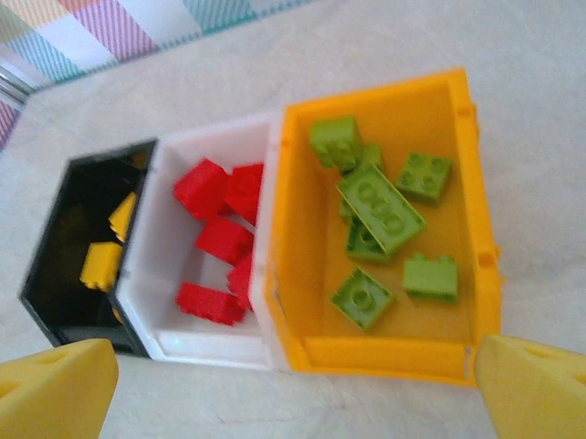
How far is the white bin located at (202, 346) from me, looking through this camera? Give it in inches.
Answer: It's roughly 10.0in from the lens.
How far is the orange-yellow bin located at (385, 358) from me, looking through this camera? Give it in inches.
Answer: It's roughly 7.9in from the lens.
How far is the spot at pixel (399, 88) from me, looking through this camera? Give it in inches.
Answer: It's roughly 8.7in from the lens.
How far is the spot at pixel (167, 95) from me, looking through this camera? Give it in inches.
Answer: It's roughly 18.6in from the lens.
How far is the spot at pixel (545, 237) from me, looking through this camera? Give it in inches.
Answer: It's roughly 9.1in from the lens.
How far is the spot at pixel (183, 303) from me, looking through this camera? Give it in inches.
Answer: It's roughly 11.3in from the lens.
